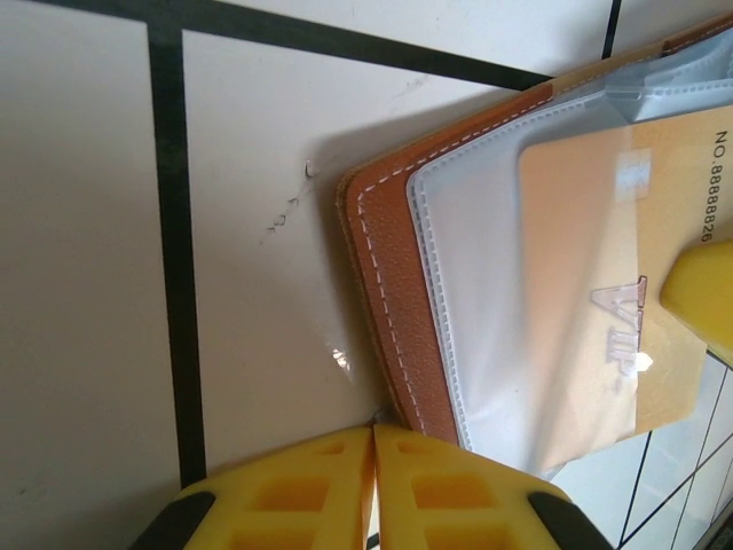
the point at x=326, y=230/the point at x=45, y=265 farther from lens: The point at x=326, y=230
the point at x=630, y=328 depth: 0.112 m
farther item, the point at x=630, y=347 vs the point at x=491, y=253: The point at x=630, y=347
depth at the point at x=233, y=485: 0.066 m
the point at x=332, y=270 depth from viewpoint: 0.075 m
